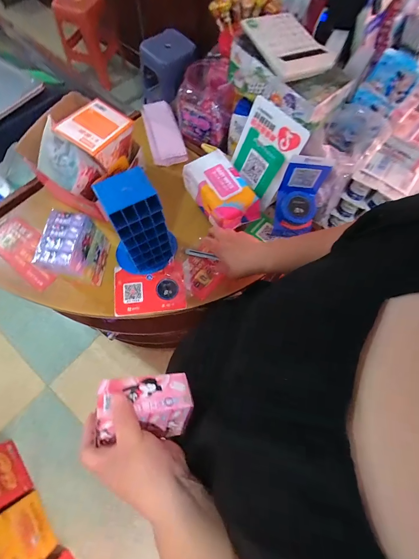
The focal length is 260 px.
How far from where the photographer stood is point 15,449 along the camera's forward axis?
46.52 inches

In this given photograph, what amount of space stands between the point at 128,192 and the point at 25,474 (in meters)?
1.41

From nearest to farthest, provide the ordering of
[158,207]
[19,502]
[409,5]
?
[158,207] → [409,5] → [19,502]

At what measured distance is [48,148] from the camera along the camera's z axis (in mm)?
549

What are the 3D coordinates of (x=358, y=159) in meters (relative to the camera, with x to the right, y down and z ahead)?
(0.306, -0.245, 0.534)

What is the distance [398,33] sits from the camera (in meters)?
0.51

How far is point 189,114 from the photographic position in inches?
26.87

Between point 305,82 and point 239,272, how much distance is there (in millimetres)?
395

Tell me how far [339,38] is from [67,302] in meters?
0.92

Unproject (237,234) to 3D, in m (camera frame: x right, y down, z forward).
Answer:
(0.059, -0.095, 0.553)

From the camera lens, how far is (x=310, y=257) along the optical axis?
479 mm

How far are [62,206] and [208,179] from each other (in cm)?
37.5

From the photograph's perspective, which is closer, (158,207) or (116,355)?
(158,207)

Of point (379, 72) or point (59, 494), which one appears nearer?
point (379, 72)

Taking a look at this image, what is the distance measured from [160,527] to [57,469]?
1.34 m

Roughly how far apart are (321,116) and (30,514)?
168.9cm

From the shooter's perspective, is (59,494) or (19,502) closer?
(19,502)

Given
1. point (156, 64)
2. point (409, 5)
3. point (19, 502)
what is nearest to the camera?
point (409, 5)

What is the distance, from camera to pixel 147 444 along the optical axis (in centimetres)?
27.9

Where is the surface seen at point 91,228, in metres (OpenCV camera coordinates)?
(-0.233, -0.100, 0.513)

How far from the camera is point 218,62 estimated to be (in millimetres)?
664

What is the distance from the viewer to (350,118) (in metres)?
0.59

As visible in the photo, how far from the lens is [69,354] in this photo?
1.41 meters
